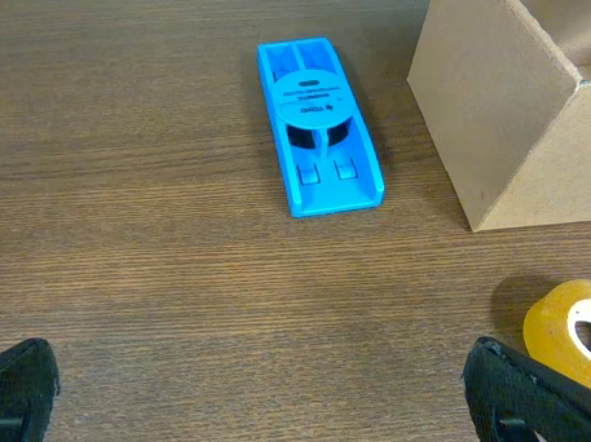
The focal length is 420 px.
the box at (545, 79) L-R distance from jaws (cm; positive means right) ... 11.2
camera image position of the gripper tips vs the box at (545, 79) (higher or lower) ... lower
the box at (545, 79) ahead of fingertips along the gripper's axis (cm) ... 10.1
